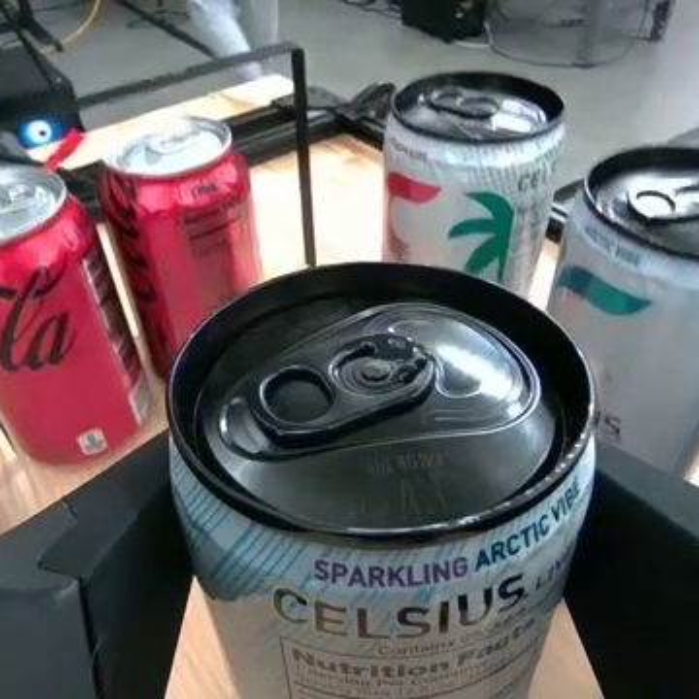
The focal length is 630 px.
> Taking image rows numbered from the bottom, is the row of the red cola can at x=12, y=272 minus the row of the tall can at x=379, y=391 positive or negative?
Positive
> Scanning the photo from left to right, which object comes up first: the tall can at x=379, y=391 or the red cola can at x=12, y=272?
The red cola can
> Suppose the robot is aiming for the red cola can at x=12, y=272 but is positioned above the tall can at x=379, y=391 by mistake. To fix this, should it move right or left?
Left
